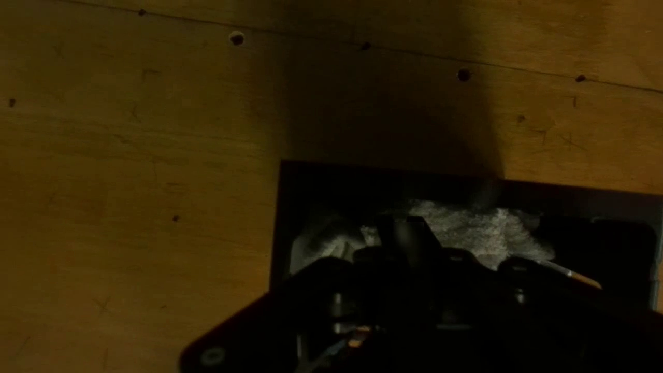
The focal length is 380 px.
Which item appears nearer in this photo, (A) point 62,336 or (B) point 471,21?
(B) point 471,21

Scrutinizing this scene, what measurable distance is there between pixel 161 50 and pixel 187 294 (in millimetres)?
174

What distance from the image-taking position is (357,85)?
10.30 inches

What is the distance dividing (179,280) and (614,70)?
13.08 inches

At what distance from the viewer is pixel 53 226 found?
27.4 centimetres

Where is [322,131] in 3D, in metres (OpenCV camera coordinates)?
(-0.007, -0.040, 0.264)

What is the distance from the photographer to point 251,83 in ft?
0.87

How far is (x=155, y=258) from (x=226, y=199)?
0.07 meters

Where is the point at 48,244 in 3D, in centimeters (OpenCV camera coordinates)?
(-20.6, 4.0, 27.5)

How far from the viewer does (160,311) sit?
0.898 ft

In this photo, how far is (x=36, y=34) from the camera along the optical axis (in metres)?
0.27

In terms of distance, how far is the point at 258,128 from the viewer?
0.27 meters

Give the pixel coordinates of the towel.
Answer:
(466, 230)

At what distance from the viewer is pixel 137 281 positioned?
0.897ft

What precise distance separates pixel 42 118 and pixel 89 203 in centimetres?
6.9

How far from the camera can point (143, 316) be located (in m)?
0.27
